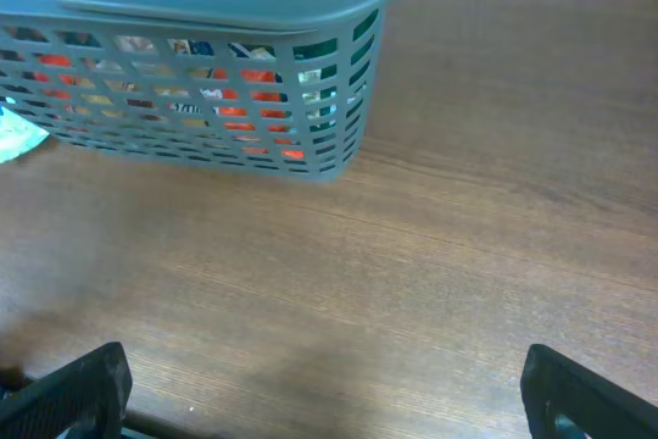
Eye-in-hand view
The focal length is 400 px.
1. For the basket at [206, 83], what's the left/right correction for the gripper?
Around 0.081m left.
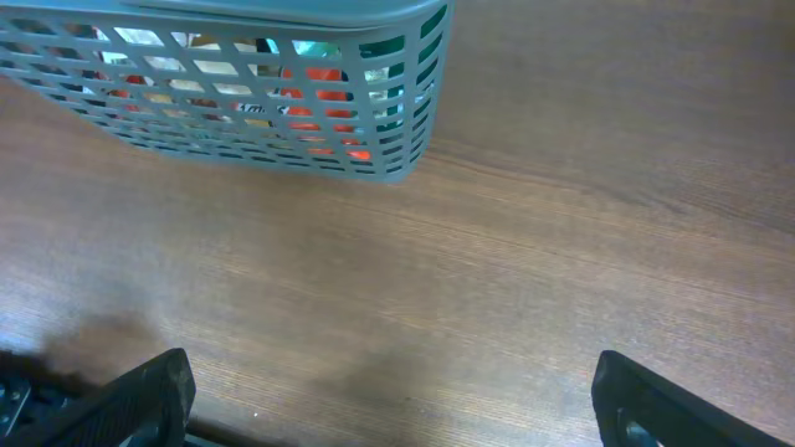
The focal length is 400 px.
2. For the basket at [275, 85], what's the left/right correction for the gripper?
Around 0.078m left.
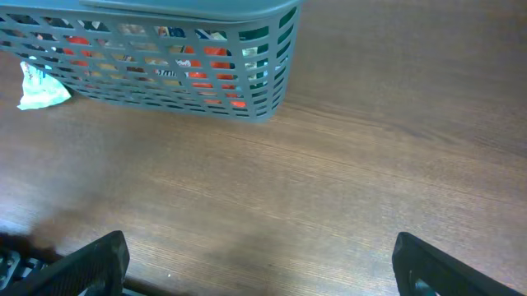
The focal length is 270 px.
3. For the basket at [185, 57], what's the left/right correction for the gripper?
Around 0.075m left.
